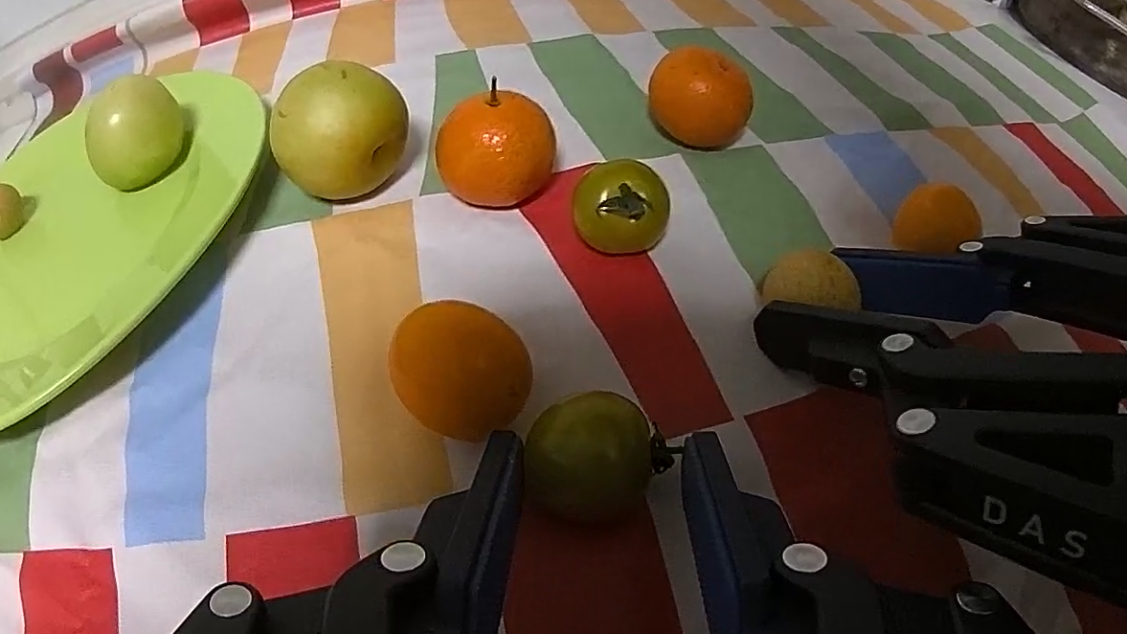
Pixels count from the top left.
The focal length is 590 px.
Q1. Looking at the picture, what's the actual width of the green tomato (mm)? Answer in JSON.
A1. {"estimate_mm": 29}

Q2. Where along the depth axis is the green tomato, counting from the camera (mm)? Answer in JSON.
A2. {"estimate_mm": 114}

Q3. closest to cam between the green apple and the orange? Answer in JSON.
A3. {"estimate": "orange"}

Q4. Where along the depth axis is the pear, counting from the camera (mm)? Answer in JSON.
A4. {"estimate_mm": 170}

